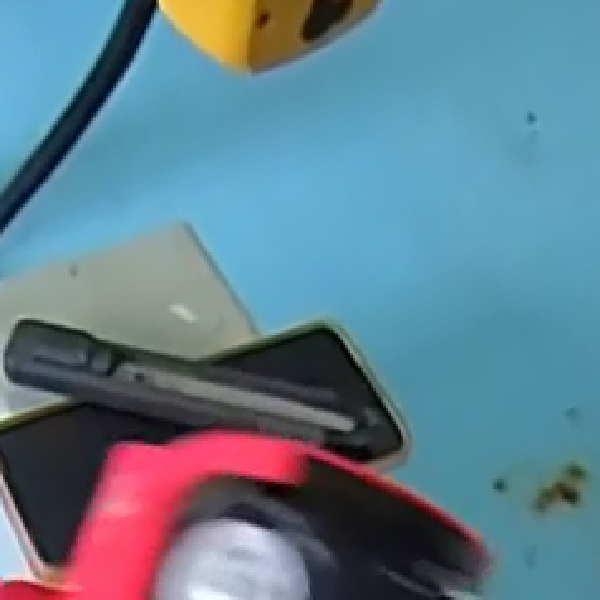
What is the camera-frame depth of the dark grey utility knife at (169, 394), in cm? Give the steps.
Edges: (6, 346), (382, 437)
Physical size across the line of sight ≈ 16.0 cm
Apparent size = √((382 − 6)² + (437 − 346)²) = 387 px
Focal length ≈ 1530 px
Depth = focal length × physical size ÷ apparent size = 1530 × 16.0 ÷ 387 = 63.3 cm
